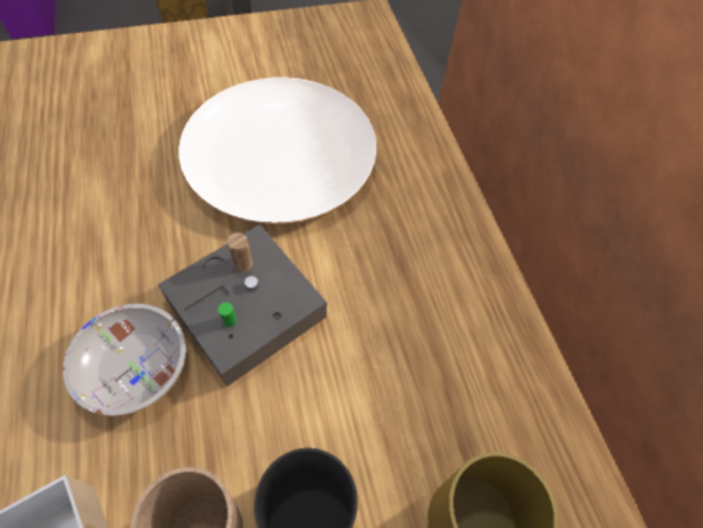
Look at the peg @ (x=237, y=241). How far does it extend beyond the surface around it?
47 mm
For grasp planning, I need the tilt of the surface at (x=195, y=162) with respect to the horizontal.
34 deg
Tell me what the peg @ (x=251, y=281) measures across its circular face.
14 mm
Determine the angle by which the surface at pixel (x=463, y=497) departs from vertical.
90 deg
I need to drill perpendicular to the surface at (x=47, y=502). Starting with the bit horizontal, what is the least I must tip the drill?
0 deg
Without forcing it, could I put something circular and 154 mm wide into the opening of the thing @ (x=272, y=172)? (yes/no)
yes
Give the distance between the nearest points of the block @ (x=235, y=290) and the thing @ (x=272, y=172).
10 mm
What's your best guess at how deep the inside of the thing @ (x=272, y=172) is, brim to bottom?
29 mm
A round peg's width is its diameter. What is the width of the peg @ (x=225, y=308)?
15 mm
